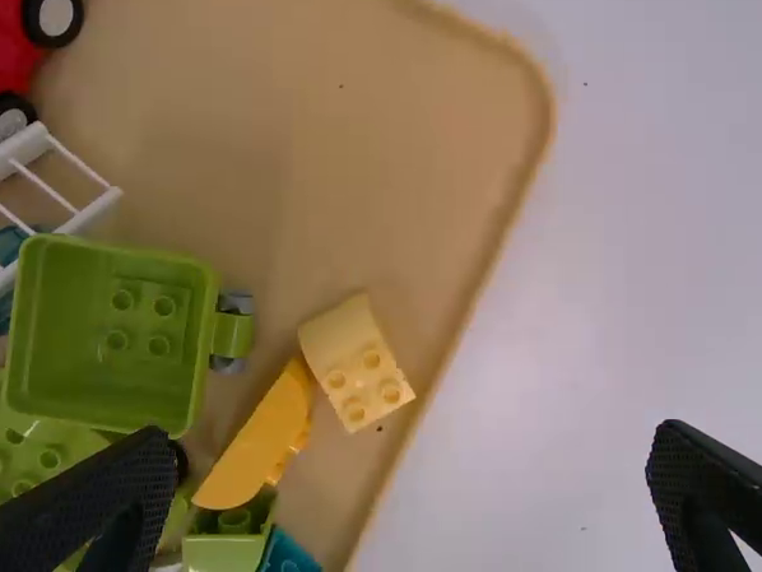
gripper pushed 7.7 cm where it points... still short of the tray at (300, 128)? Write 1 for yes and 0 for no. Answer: 1
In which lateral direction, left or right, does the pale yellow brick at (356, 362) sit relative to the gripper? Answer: Looks like left.
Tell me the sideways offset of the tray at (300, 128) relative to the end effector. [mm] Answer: That's 48 mm to the left.
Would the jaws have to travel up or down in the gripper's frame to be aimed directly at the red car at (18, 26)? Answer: For pointing at the red car at (18, 26), the required vertical shift in the gripper's frame is up.
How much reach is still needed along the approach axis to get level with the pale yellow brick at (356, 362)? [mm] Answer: I'd say 96 mm.
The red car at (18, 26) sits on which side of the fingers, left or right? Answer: Easy: left.
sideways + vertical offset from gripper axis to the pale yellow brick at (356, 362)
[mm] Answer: It's 23 mm to the left and 50 mm down.
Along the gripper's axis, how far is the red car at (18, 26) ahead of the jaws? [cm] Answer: 13.4 cm in the pointing direction.
